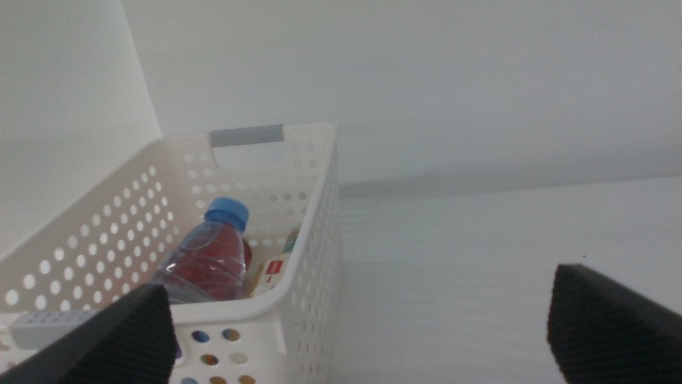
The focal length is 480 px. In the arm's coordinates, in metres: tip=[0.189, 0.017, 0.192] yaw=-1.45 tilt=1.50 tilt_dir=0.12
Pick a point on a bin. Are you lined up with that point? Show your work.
Bin: pixel (309, 213)
Going straight down, the gripper lands: below the image
Error right in the image ≈ -0.027 m
Error up in the image ≈ 0.150 m
Image right, in the arm's axes = (cos(yaw), sin(yaw)) = (cos(-1.45), sin(-1.45)) = (0.121, -0.993)
Image up, in the arm's axes = (-sin(yaw), cos(yaw)) = (0.993, 0.121)
Move = error right × image right + error up × image up = -0.027 × (0.121, -0.993) + 0.150 × (0.993, 0.121) = (0.146, 0.045) m
New position = tip + move = (0.189, 0.017) + (0.146, 0.045) = (0.335, 0.062) m
Length of the move = √(0.146² + 0.045²) = 0.153 m
Lined up (within 0.02 m)? 0.153 ≥ 0.02, so no
